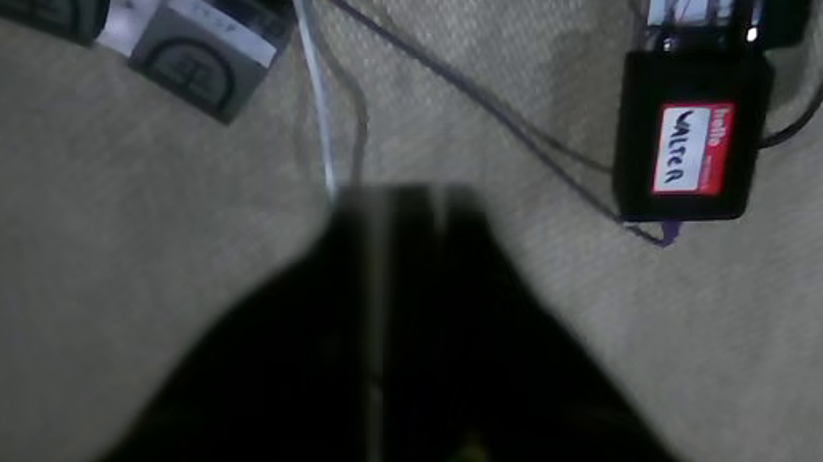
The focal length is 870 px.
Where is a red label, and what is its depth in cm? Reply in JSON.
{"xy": [693, 148], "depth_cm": 64.4}
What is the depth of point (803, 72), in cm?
68.5
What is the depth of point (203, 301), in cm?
79.1
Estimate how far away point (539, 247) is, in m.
0.78
